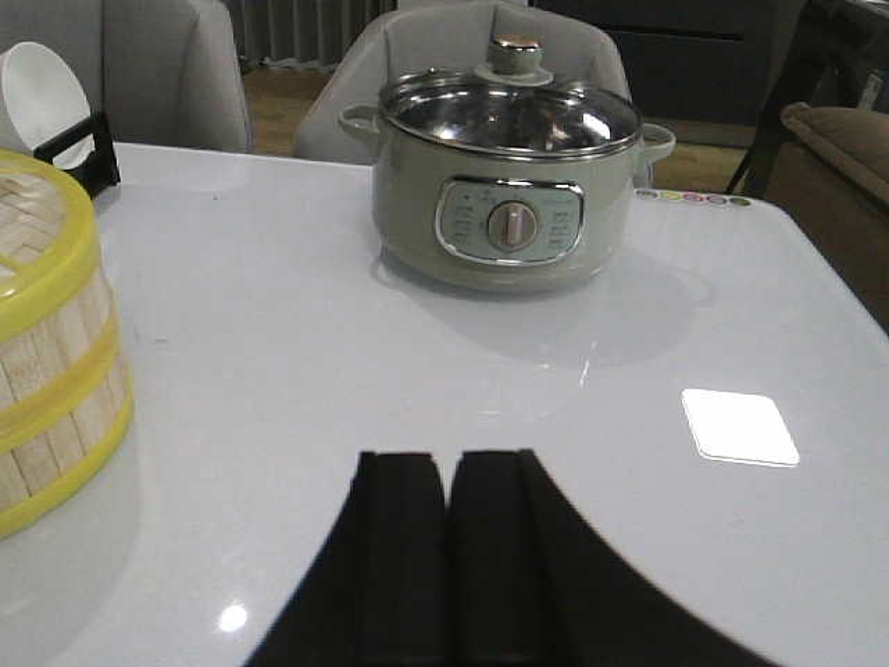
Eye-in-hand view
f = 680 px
<question>Would the right arm have the shorter reach to the woven lid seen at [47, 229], if arms stood at the photo's left and right edges?</question>
<answer>no</answer>
<question>Which side edge, right or left, could the woven lid reach with the shorter sideways trip?</question>
<answer>left</answer>
